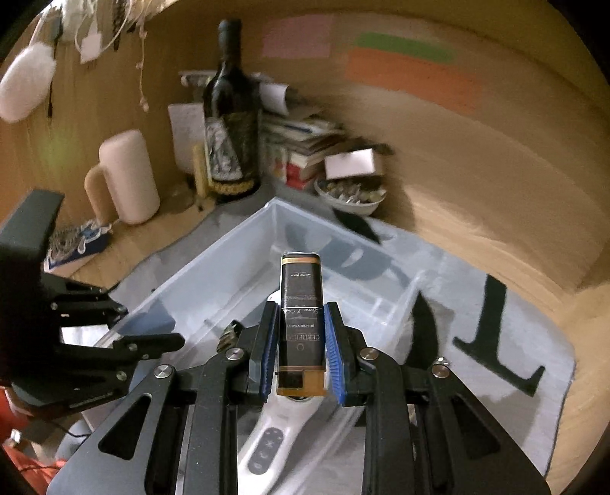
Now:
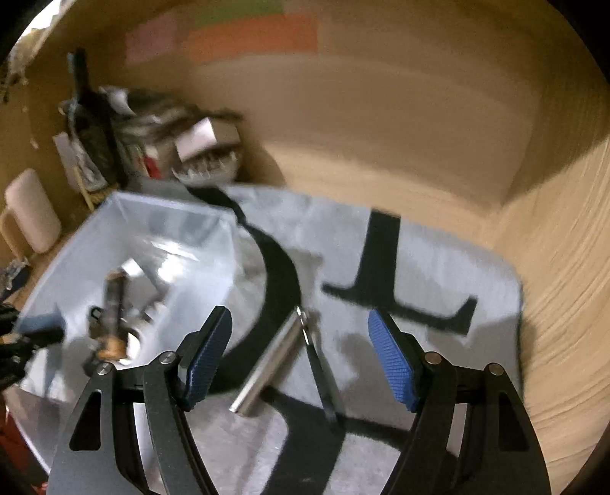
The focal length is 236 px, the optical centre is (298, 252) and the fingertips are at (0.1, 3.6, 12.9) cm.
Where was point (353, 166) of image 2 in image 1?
[478, 230]
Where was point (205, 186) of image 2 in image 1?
[350, 213]
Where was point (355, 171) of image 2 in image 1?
[478, 235]
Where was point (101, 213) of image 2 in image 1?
[256, 215]
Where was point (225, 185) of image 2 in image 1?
[368, 216]
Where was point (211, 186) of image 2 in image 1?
[356, 214]
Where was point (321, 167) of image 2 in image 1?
[451, 224]
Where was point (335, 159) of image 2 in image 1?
[465, 220]
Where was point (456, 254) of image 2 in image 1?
[539, 328]
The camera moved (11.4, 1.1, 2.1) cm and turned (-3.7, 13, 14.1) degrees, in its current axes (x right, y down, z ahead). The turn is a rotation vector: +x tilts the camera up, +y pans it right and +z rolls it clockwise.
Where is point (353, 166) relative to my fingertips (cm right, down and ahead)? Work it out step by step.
In image 1: (478, 230)
Lens distortion: too large to triangulate
Depth: about 32.1 cm
Right of the camera: about 8.1 cm
Down from the camera: about -12.6 cm
From the fingertips = (right, down, depth) - fingertips = (8.1, -12.6, 32.1) - (0.1, 3.6, 12.9) = (8.0, -16.2, 19.2) cm
Would the fingertips close on that exact spot? no
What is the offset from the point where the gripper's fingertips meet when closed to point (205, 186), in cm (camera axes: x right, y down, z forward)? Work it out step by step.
In image 1: (350, 213)
Lens distortion: too large to triangulate
Depth: about 30.5 cm
Right of the camera: about -13.1 cm
Down from the camera: about -9.3 cm
From the fingertips = (right, down, depth) - fingertips = (-13.1, -9.3, 30.5) - (0.1, 3.6, 12.9) = (-13.2, -12.9, 17.6) cm
Would the fingertips close on that exact spot? no
